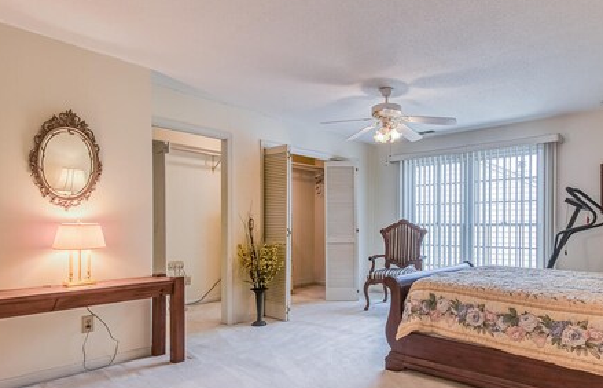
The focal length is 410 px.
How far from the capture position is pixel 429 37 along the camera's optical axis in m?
2.89

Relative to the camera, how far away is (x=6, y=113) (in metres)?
3.11

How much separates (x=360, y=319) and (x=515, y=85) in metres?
2.94

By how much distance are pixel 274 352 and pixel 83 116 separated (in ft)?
7.96

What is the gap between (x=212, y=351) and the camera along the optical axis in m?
3.68

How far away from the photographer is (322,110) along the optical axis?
4.89m

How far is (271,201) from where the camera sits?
5047 mm

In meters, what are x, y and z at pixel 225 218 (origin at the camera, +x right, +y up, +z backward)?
(-0.82, -0.29, -4.77)

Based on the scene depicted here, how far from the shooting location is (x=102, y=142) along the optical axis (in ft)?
11.6

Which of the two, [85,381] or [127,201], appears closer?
[85,381]

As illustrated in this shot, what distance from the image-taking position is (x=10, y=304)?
9.01 feet

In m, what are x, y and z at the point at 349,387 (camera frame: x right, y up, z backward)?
(0.34, -1.34, -2.75)

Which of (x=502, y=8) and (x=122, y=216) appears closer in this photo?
(x=502, y=8)

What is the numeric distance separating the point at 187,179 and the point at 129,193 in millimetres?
2400

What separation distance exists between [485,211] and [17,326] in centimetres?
498

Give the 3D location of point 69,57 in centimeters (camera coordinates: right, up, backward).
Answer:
(-170, 100, -341)

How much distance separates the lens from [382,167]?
259 inches

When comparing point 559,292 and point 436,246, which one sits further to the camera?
point 436,246

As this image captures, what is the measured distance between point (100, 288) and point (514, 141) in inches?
184

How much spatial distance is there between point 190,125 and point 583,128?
4.34 metres

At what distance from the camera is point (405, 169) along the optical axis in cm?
620

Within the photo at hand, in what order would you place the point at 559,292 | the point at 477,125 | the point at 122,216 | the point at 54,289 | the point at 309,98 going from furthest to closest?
the point at 477,125 → the point at 309,98 → the point at 122,216 → the point at 54,289 → the point at 559,292

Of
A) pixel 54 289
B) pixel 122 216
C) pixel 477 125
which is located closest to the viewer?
pixel 54 289
